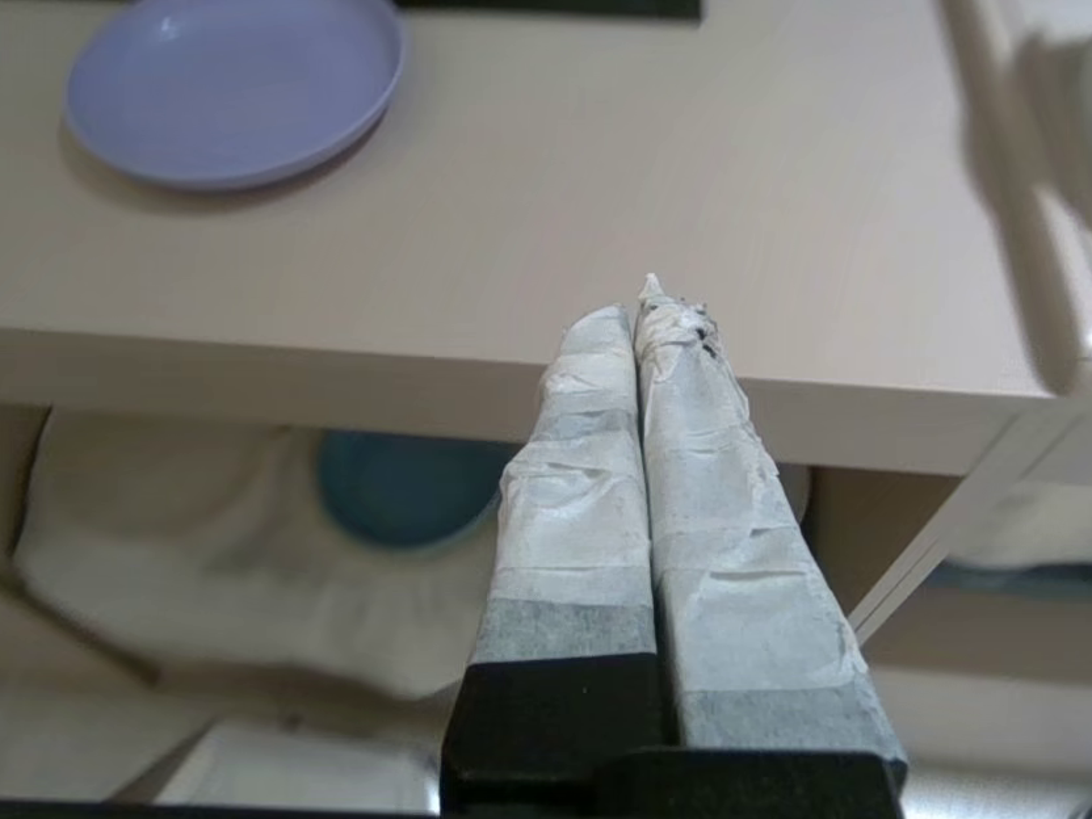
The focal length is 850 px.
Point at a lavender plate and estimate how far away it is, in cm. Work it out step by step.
Location: (236, 74)
Endpoints: (70, 76), (398, 76)
Size in pixels = 398 - 70 = 328 px
Real size ≈ 18.7 cm
Depth = focal length × real size / size in pixels = 850 × 18.7 / 328 = 48.5 cm
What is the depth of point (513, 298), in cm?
41.0
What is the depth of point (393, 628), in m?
0.804
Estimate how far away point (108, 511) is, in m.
0.803
